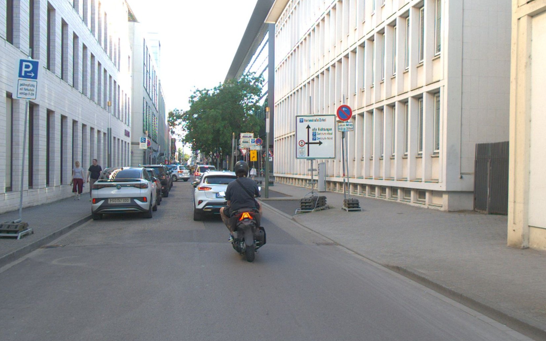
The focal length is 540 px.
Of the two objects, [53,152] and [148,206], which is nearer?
[148,206]

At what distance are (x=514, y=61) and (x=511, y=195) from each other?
246 centimetres

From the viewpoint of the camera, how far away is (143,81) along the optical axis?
2566 inches

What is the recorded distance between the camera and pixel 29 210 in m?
18.7

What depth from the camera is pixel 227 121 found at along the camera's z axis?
66822 millimetres

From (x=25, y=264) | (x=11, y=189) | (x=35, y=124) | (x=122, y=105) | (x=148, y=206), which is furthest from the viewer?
(x=122, y=105)

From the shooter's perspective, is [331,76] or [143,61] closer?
[331,76]

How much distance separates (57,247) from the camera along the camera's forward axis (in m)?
11.5

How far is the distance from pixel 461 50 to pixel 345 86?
1201cm

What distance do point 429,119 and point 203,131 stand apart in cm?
4747

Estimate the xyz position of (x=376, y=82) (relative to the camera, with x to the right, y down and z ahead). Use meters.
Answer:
(4.64, -3.76, 23.92)

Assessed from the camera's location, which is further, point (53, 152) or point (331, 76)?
point (331, 76)

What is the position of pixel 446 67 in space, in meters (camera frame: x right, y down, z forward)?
(5.61, -3.19, 17.35)

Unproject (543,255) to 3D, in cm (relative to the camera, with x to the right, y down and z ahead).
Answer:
(458, 137, 905)

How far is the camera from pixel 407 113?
21.2 meters

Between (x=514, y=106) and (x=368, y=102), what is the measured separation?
1503 cm

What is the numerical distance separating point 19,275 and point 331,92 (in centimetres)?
2525

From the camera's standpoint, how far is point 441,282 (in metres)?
7.43

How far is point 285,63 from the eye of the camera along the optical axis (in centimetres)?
4702

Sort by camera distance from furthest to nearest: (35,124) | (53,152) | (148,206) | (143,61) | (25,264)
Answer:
(143,61), (53,152), (35,124), (148,206), (25,264)

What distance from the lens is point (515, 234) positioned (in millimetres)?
10235

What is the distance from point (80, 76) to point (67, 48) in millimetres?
2958

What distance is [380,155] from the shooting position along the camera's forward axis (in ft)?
78.5
